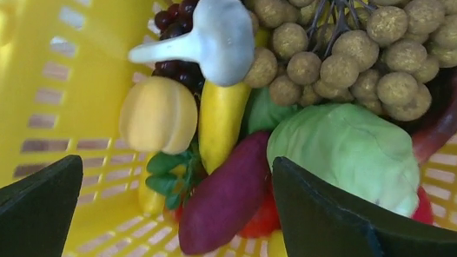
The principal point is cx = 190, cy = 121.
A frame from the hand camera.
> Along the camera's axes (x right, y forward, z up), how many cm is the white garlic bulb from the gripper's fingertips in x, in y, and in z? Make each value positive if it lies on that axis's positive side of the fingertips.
[2.2, 7.1, 7.4]
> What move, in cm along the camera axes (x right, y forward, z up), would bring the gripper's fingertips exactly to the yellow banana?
[3.0, 11.6, 1.7]
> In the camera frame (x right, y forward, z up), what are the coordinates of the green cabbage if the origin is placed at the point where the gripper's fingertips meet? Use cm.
[9.8, 4.5, 0.2]
